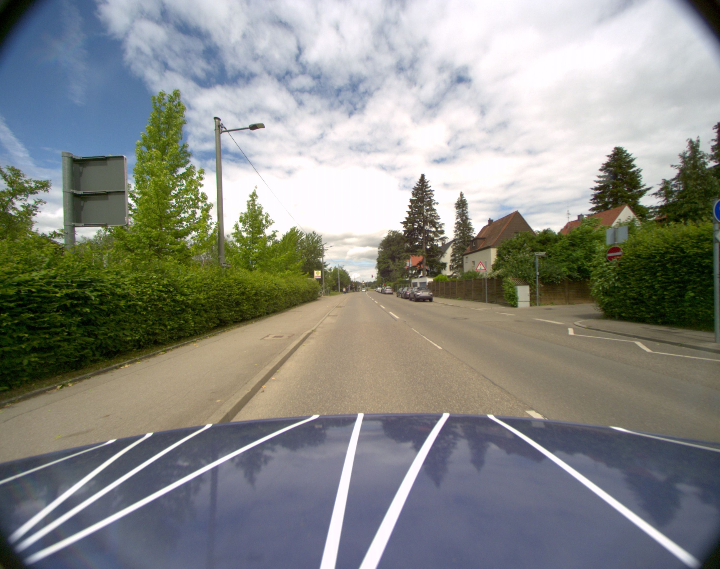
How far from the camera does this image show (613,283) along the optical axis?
30.7 ft

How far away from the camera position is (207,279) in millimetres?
8422

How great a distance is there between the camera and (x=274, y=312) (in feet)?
47.7

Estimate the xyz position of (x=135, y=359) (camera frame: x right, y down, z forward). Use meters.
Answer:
(-5.08, 1.62, 5.68)

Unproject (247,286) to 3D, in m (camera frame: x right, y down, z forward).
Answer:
(-4.92, -0.02, 10.93)

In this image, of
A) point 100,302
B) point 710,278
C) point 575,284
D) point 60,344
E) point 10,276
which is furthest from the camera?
point 575,284

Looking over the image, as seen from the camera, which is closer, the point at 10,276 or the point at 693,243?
the point at 10,276

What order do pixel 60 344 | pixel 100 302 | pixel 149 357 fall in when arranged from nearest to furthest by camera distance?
pixel 60 344 → pixel 100 302 → pixel 149 357

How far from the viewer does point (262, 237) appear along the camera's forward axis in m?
19.2

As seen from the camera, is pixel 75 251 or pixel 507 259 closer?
pixel 75 251

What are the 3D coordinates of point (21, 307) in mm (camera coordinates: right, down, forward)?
(-4955, 297, 3683)

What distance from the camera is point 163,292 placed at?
6.47 meters

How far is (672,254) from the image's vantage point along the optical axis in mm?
7743

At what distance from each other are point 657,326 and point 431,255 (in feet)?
164

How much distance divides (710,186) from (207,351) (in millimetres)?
31692

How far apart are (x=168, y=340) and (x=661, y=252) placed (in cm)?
1481

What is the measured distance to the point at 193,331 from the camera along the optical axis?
753 centimetres

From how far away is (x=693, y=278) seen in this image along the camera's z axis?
7.26 meters

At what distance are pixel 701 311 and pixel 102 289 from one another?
14790 millimetres

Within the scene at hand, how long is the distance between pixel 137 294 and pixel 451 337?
839cm

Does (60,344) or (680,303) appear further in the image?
(680,303)

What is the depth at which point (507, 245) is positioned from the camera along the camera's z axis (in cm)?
1775

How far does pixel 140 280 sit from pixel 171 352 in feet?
6.17
